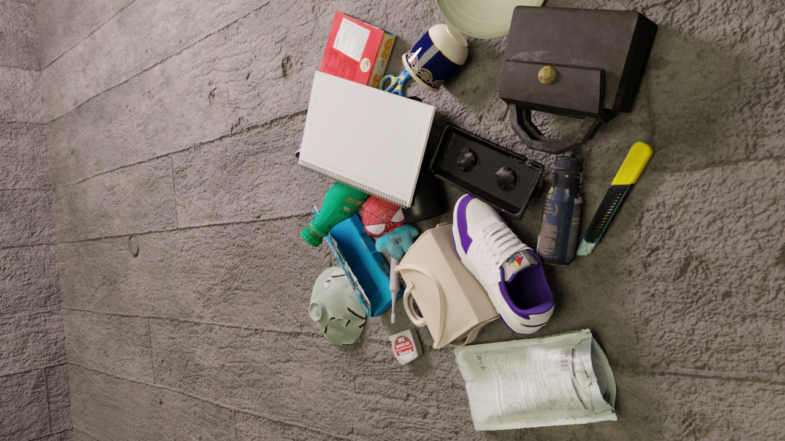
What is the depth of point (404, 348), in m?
1.067
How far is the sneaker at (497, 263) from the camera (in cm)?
86.2
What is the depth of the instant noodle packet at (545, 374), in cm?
90.1
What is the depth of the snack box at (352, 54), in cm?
110.9
